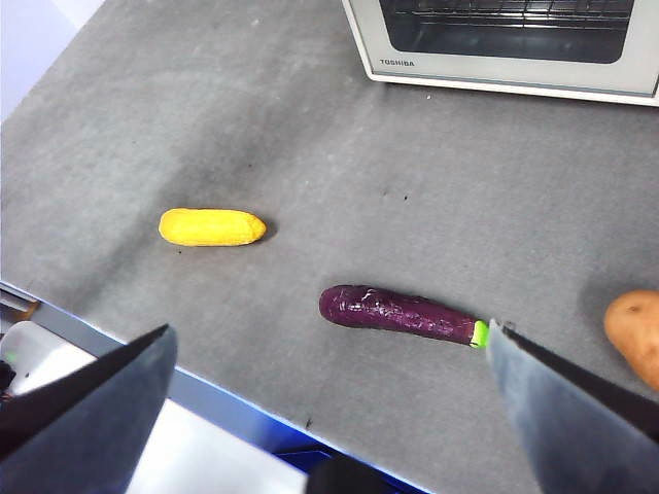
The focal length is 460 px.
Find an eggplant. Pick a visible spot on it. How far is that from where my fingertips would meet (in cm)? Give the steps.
Where the fingertips would meet: at (337, 335), depth: about 13.4 cm
Eggplant: at (397, 313), depth: about 40.3 cm
Ahead = object depth - fingertip depth = 40.3 - 13.4 = 26.9 cm
Right of the fingertips: about 5.2 cm
Down from the fingertips: about 3.3 cm
Total distance = sqrt(ahead^2 + right^2 + down^2) = sqrt(26.9^2 + 5.2^2 + 3.3^2) = 27.6 cm
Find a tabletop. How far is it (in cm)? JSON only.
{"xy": [309, 133], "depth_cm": 58.6}
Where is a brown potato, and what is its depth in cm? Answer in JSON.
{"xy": [635, 337], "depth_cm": 33.0}
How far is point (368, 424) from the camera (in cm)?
40.4
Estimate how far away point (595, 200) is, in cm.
43.2
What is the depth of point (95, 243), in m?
0.612
